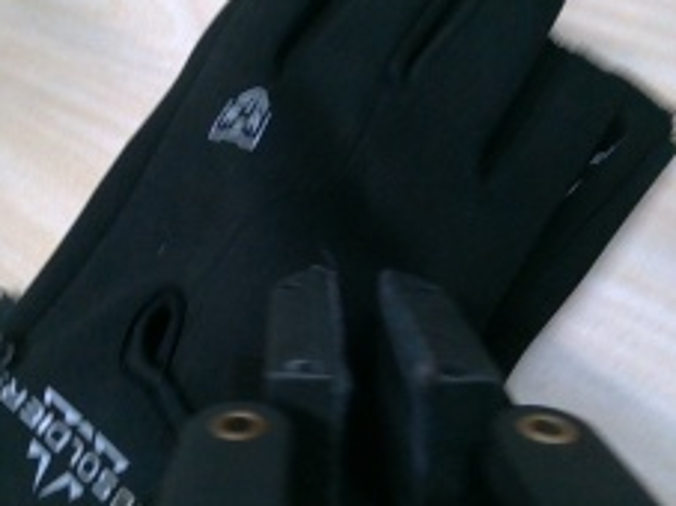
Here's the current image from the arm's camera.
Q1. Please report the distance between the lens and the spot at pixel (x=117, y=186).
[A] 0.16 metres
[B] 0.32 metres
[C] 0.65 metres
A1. A

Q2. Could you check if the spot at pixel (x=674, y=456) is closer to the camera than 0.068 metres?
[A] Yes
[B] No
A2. B

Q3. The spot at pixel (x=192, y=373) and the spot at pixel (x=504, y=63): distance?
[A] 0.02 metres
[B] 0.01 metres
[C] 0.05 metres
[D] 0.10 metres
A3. D

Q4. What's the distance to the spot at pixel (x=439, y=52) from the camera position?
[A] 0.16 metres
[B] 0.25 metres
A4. A

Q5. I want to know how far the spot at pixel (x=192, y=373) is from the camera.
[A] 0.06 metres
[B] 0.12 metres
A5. B

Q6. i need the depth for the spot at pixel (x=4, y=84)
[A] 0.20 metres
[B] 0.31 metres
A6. A

